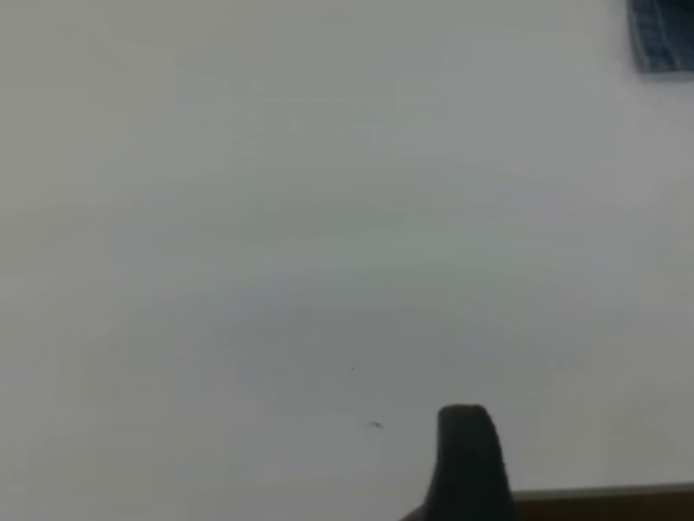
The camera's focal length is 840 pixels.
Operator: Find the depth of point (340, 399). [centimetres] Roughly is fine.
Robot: ~40 centimetres
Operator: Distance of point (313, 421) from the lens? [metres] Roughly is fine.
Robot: ~0.40 metres
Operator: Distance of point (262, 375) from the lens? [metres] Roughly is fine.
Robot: ~0.41 metres
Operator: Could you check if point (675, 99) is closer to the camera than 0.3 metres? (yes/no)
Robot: No
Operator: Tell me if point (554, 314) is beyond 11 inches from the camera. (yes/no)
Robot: Yes
